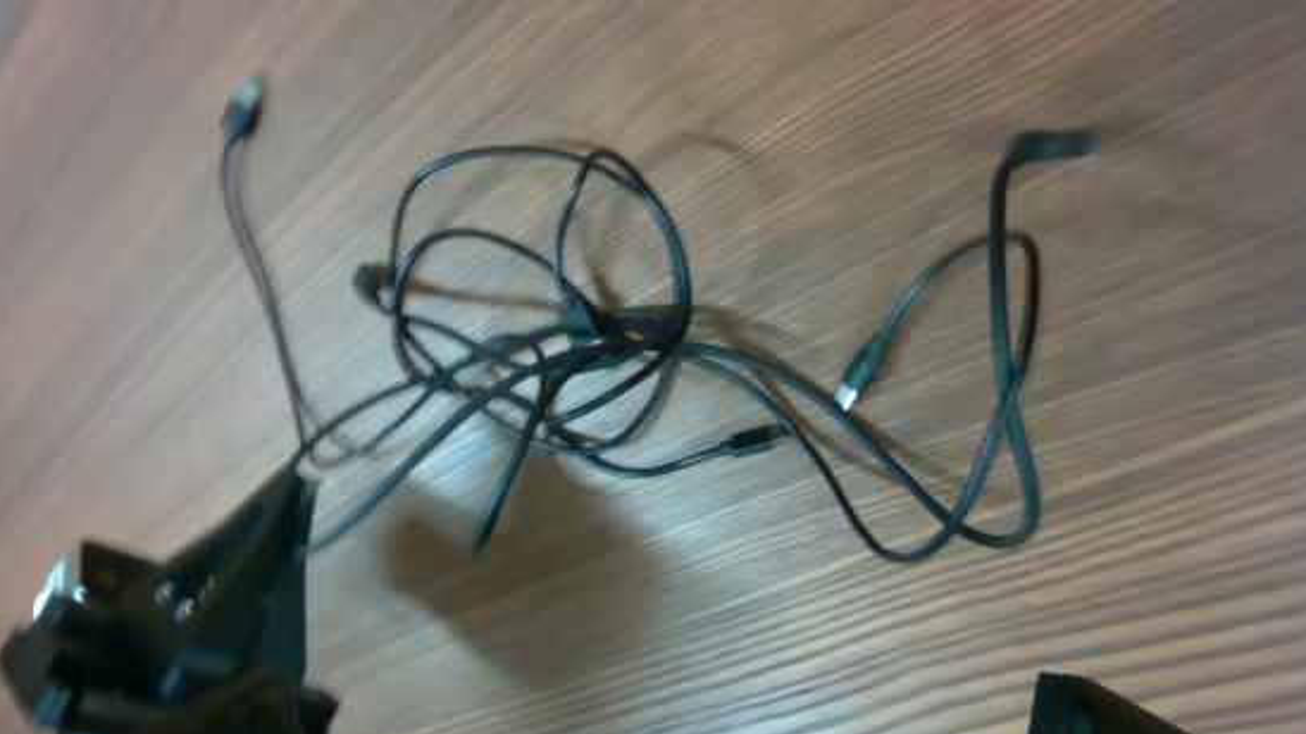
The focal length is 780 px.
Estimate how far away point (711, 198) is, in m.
0.297
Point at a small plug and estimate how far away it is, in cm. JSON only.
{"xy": [244, 108], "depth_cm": 40.9}
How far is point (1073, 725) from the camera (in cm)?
8.8
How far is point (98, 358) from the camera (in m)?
0.499
